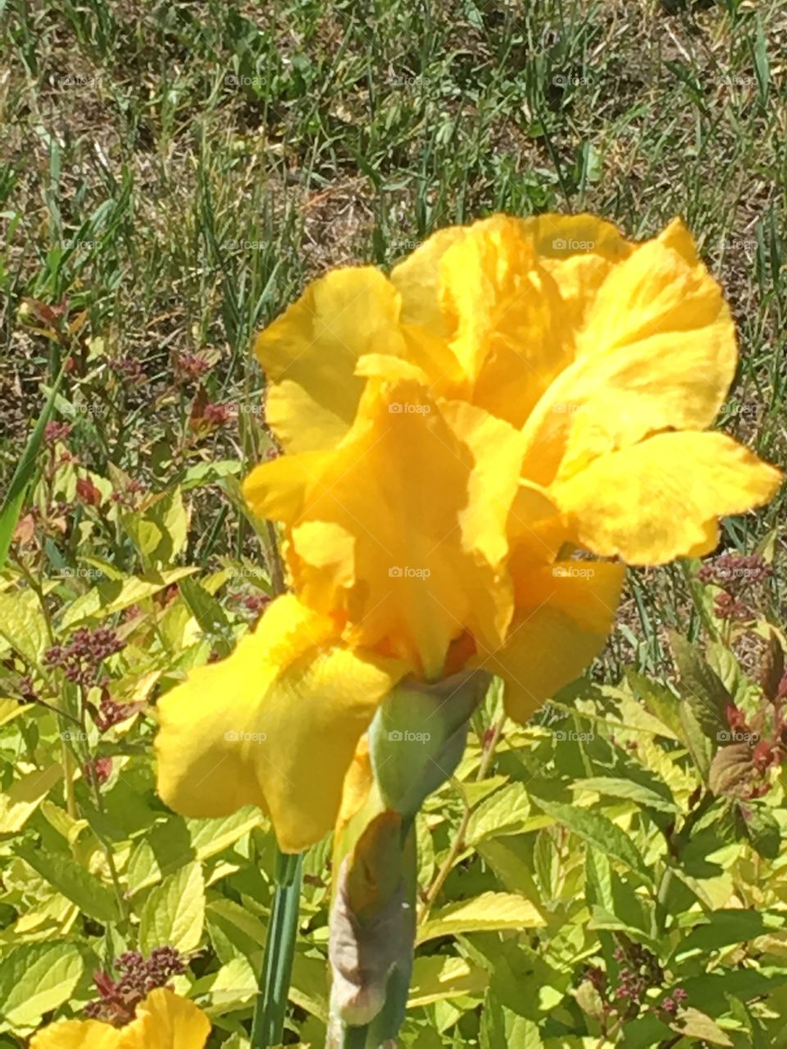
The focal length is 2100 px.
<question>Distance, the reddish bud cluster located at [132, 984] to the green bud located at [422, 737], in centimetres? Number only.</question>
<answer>12.9</answer>
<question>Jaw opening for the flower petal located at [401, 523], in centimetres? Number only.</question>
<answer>4.8</answer>
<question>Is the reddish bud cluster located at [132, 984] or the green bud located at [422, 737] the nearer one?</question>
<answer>green bud</answer>
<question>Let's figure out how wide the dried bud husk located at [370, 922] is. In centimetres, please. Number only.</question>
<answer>1.7</answer>
